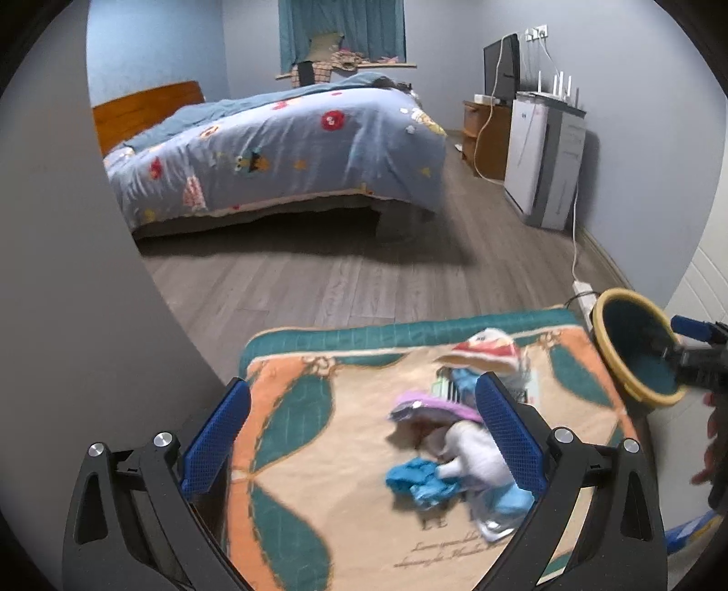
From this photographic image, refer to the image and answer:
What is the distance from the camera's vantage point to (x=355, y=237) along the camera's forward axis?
103.1 cm

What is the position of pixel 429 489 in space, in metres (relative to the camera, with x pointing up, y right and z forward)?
(-0.171, 0.058, 0.206)

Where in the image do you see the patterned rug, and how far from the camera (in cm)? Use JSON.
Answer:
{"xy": [310, 446], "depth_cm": 27.6}

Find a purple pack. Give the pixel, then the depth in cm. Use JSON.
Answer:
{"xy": [428, 407], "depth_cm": 26.5}

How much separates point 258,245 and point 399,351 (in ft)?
2.879

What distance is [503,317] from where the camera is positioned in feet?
1.233

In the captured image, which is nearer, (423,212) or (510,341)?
(510,341)

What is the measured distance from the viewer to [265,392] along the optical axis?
1.045 feet

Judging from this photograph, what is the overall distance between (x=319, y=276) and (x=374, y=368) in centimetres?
57.8

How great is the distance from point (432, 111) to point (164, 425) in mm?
3457

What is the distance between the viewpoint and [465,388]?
0.885 ft

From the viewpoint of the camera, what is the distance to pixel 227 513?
210 millimetres

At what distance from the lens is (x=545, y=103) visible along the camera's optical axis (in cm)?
71.6

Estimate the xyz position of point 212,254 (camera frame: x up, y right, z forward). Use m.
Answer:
(0.187, -0.629, 1.025)

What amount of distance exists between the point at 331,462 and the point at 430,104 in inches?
134.13

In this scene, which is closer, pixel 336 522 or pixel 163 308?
pixel 336 522

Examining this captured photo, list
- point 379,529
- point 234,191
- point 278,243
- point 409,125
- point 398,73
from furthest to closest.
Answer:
point 398,73 → point 278,243 → point 234,191 → point 409,125 → point 379,529

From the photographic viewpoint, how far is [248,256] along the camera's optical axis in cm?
99.2

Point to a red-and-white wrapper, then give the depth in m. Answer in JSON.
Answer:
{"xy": [485, 353], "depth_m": 0.291}

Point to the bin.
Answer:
(637,348)

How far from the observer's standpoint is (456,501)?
221 millimetres
